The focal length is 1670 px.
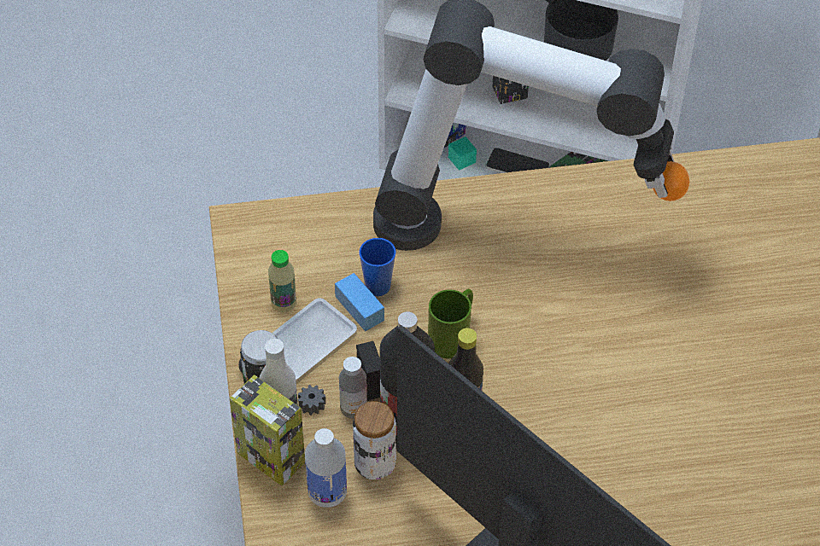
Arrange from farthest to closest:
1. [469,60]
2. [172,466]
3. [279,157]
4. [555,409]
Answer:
[279,157] > [172,466] > [555,409] > [469,60]

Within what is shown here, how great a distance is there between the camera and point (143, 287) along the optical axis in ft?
13.639

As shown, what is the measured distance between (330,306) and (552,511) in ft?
2.409

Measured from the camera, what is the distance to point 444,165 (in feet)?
14.411

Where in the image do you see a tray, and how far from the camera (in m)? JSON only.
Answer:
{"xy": [313, 336], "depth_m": 2.964}

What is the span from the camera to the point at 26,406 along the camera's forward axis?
3.938 metres

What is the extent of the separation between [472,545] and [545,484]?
1.202ft

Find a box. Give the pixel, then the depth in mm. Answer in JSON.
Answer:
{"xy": [370, 368], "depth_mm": 2825}

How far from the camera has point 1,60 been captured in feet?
15.233

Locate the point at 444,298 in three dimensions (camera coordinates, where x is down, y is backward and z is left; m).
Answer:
(0.044, -2.916, -0.060)

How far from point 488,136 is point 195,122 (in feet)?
2.590

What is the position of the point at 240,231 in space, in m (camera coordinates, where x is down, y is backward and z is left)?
(-0.077, -3.114, 0.316)

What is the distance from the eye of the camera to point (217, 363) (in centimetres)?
401.9

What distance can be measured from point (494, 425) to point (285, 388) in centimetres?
46.7

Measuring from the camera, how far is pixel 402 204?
118.05 inches

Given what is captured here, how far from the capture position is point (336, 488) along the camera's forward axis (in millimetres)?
2715

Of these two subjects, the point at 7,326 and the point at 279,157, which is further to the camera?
the point at 279,157

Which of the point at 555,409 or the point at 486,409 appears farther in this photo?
the point at 555,409

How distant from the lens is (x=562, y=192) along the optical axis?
3.180m
